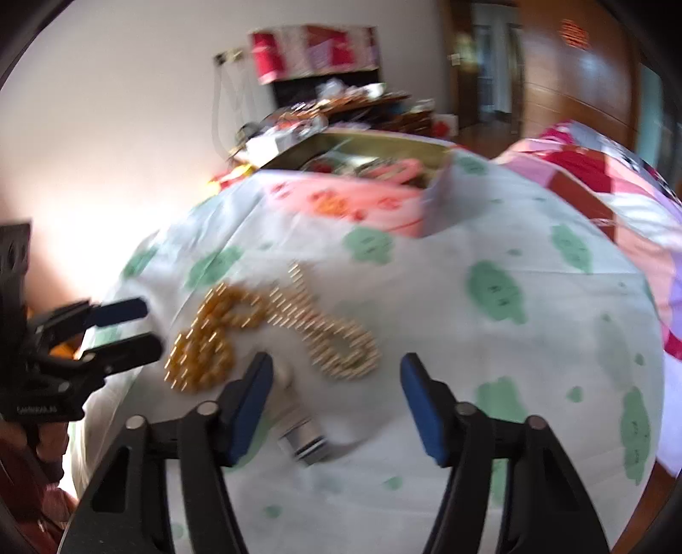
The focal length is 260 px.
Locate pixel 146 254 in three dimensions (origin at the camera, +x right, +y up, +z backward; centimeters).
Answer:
(-23.4, 4.6, -26.5)

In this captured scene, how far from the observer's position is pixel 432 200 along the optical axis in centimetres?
19.8

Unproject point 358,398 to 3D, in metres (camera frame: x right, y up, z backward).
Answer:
(0.014, -0.059, -0.135)

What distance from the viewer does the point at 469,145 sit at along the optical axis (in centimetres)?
204.1

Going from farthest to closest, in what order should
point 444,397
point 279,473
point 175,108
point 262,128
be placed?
point 262,128, point 175,108, point 279,473, point 444,397

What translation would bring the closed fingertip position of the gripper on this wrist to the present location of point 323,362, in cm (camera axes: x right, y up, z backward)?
(-0.6, -0.7, -2.5)

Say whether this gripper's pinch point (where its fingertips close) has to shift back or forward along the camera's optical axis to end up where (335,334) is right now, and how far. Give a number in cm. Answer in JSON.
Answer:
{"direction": "forward", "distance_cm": 3.6}

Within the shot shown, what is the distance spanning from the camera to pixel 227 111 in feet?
3.69

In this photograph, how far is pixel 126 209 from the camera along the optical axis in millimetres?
1058

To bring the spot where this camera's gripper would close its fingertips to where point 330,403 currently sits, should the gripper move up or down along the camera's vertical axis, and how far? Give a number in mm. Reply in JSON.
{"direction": "down", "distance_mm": 26}

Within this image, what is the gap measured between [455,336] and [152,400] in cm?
21.3

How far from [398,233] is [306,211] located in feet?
0.34

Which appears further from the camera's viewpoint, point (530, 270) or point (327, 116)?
point (327, 116)

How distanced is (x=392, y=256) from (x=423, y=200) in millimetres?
54

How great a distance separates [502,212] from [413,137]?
0.493 feet

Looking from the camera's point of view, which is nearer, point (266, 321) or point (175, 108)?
point (266, 321)

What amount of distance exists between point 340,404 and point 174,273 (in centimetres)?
21.3

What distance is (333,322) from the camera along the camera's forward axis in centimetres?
17.1

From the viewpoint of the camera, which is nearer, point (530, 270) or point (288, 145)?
point (530, 270)

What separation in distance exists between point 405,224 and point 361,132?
192mm

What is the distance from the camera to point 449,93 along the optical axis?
207.6 cm

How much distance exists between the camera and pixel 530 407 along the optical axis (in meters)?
0.10

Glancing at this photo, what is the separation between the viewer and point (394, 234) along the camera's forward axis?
22.9 cm

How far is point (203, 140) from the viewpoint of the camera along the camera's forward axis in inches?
45.02

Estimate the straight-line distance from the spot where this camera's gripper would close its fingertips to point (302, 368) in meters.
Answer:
0.03

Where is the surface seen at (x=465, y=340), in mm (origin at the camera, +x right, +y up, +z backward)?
(82, -31, -145)

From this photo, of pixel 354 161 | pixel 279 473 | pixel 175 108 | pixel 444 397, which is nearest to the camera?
pixel 444 397
